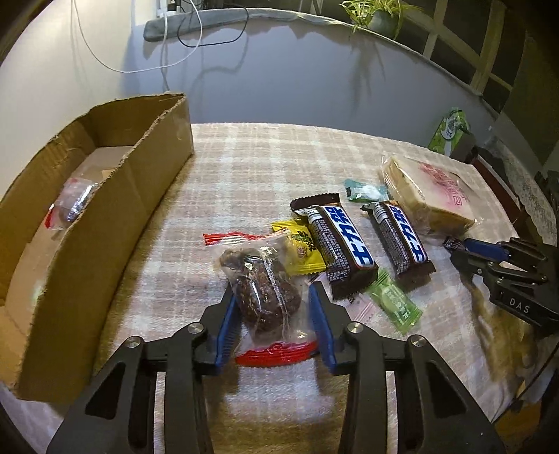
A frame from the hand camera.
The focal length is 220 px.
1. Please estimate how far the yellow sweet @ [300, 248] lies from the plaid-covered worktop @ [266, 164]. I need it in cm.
10.2 centimetres
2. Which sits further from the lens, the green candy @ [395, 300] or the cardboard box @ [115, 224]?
The green candy
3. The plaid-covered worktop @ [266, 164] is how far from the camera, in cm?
20.0 centimetres
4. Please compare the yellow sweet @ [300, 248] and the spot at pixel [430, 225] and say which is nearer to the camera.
The yellow sweet @ [300, 248]
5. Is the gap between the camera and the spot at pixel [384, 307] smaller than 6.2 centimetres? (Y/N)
N
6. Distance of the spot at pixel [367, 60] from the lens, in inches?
18.2 inches
